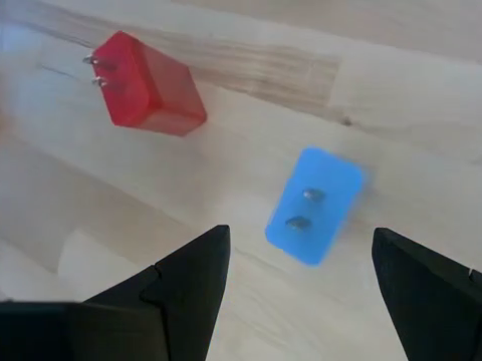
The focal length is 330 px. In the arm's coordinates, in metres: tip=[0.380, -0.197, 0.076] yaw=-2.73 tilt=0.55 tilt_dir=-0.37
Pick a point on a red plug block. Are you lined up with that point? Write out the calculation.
Red plug block: at (148, 82)
Going straight down, the gripper lands at: (346, 221)
Offset right in the image ≈ -0.091 m
Offset up in the image ≈ 0.074 m
Image right, in the arm's axes = (cos(yaw), sin(yaw)) = (cos(-2.73), sin(-2.73)) = (-0.916, -0.400)
Image up, in the arm's axes = (-sin(yaw), cos(yaw)) = (0.400, -0.916)
Move = offset right · image right + offset up · image up = -0.091 · (-0.916, -0.400) + 0.074 · (0.400, -0.916) = (0.113, -0.031) m
Goal = tip + move = (0.380, -0.197) + (0.113, -0.031) = (0.493, -0.228) m
Distance to move = √(0.113² + (-0.031)²) = 0.117 m
Lined up (within 0.02 m)? 0.117 ≥ 0.02, so no
